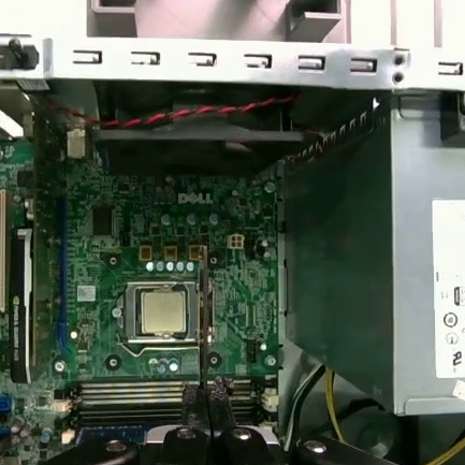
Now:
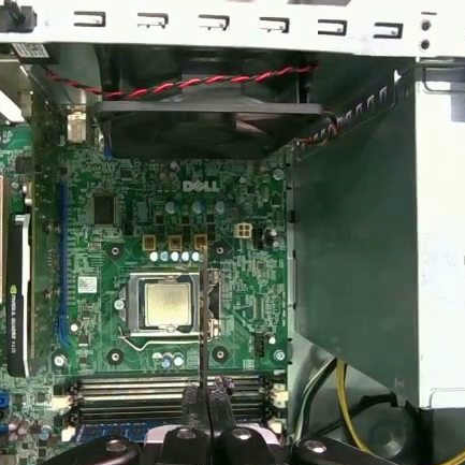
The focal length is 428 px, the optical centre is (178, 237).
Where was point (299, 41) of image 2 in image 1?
[280, 76]
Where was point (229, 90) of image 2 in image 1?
[217, 119]
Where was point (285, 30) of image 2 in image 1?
[267, 65]
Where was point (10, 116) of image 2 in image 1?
[12, 132]
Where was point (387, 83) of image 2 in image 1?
[366, 108]
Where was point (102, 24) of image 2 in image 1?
[99, 61]
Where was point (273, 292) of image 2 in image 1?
[264, 300]
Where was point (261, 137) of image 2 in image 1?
[250, 157]
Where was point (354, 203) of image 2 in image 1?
[339, 219]
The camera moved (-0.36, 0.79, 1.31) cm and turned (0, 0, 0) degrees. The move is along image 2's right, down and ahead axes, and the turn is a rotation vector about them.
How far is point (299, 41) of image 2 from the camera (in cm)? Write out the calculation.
In image 1: (280, 76)
Lens distortion: small
Corrected for the turn = (280, 76) rotated by (0, 0, 0) degrees = (280, 76)
Parallax in y = 76 − 41 = 35 px
Pixels from centre = 76 − 237 = -161 px
Depth = (focal length × move down − pixels from centre × move ahead) ÷ parallax = (428 × 0.79 − (-161) × 1.31) ÷ 35 = (338.12 − (-210.91)) ÷ 35 = 549.03 ÷ 35 = 15.7 cm
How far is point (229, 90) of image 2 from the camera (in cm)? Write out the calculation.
In image 1: (217, 119)
Lens distortion: small
Corrected for the turn = (217, 119) rotated by (0, 0, 0) degrees = (217, 119)
Parallax in y = 119 − 90 = 29 px
Pixels from centre = 119 − 237 = -118 px
Depth = (focal length × move down − pixels from centre × move ahead) ÷ parallax = (428 × 0.79 − (-118) × 1.31) ÷ 29 = (338.12 − (-154.58)) ÷ 29 = 492.7 ÷ 29 = 17.0 cm
